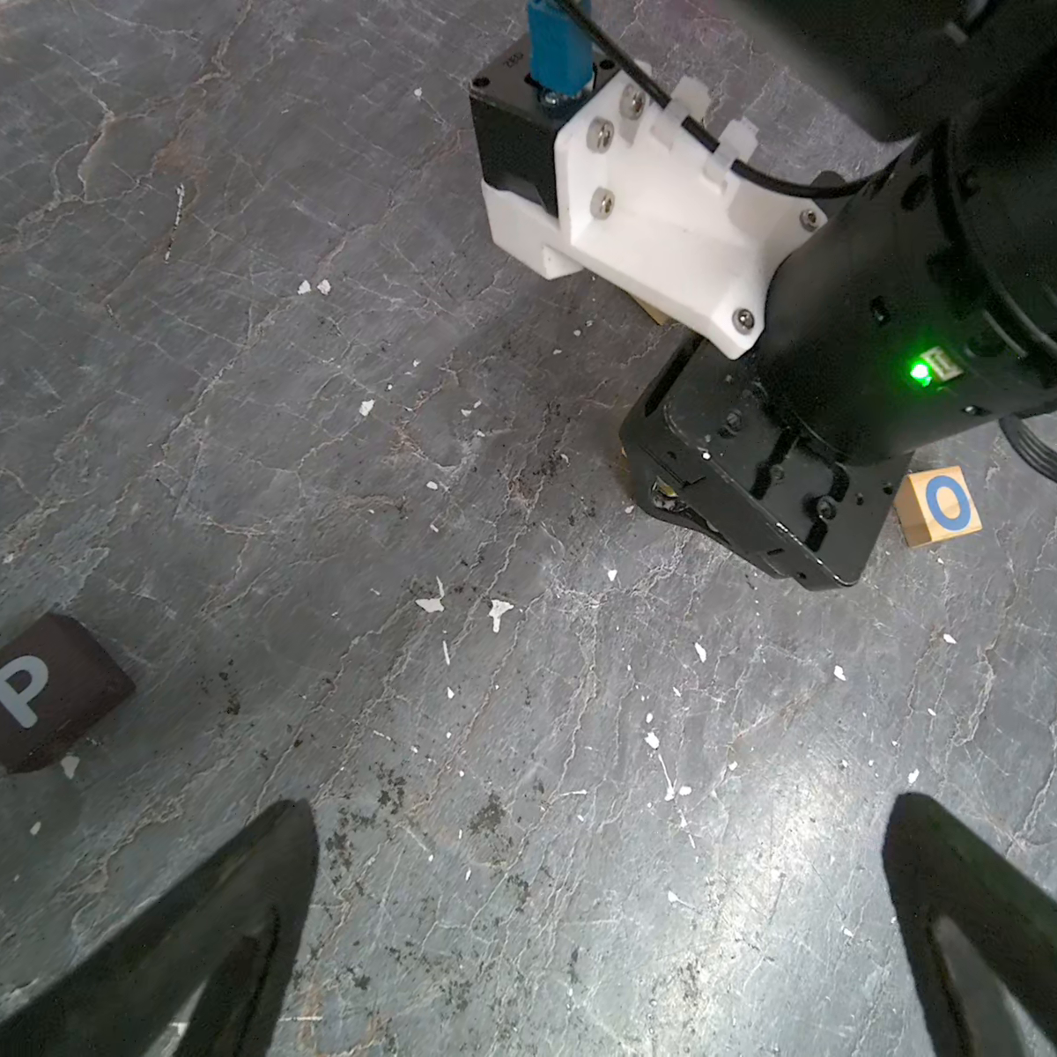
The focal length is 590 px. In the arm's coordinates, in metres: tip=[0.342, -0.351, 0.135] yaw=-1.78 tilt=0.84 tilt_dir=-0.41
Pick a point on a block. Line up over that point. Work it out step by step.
Block: at (48, 684)
Spot straight below the gripper: (524, 784)
Gap right in the picture ≈ -0.139 m
Gap up in the picture ≈ 0.027 m
Picture right, in the arm's axes = (cos(yaw), sin(yaw)) = (cos(-1.78), sin(-1.78)) = (-0.208, -0.978)
Picture up, in the arm's axes = (-sin(yaw), cos(yaw)) = (0.978, -0.208)
Move = gap right × picture right + gap up × picture up = -0.139 × (-0.208, -0.978) + 0.027 × (0.978, -0.208) = (0.055, 0.130) m
New position = tip + move = (0.342, -0.351) + (0.055, 0.130) = (0.397, -0.221) m
Distance to move = √(0.055² + 0.130²) = 0.141 m
Lined up before the move (within 0.02 m)? 0.141 ≥ 0.02, so no
